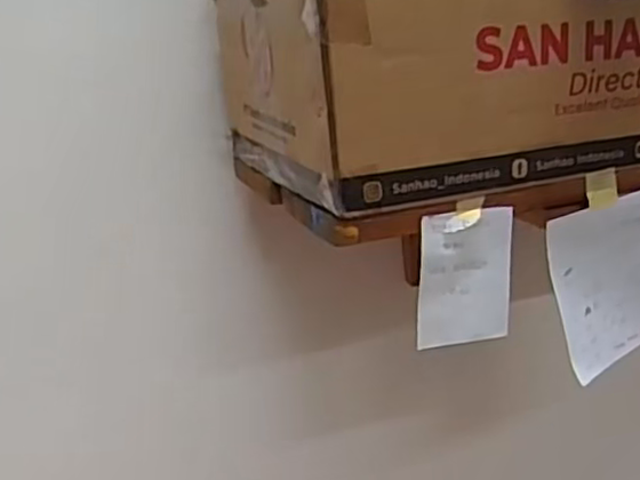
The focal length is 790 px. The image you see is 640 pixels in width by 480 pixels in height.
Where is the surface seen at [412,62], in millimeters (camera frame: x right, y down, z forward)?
(62, -119, 529)

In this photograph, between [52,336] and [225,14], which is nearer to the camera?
[225,14]

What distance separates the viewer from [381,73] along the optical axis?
1.722ft

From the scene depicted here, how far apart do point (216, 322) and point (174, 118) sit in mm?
256

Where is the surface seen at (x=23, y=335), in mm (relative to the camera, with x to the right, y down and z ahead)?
(-334, 110, 964)

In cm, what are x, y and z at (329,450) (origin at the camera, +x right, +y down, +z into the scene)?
(1.4, 28.2, 105.8)

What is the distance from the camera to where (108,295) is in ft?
3.201

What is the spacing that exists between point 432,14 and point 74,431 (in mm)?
705

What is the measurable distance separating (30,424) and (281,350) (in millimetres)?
301

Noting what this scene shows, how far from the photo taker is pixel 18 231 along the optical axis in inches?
36.45

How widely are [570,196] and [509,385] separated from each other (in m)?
0.499

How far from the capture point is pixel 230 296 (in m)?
1.008

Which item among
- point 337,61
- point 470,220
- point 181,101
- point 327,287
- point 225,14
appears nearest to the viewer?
point 337,61

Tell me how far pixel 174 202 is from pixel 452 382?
1.409ft

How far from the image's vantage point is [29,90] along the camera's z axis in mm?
882

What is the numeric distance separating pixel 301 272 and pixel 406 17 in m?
0.538

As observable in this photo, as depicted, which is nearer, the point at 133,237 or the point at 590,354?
the point at 590,354

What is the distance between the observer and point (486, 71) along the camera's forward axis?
547 millimetres

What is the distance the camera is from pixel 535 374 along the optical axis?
103.1 centimetres

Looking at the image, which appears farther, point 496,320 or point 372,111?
point 496,320

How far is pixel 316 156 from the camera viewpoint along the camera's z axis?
1.830ft

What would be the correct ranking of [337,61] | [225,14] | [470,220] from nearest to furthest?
1. [337,61]
2. [470,220]
3. [225,14]

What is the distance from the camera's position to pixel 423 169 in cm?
54.8
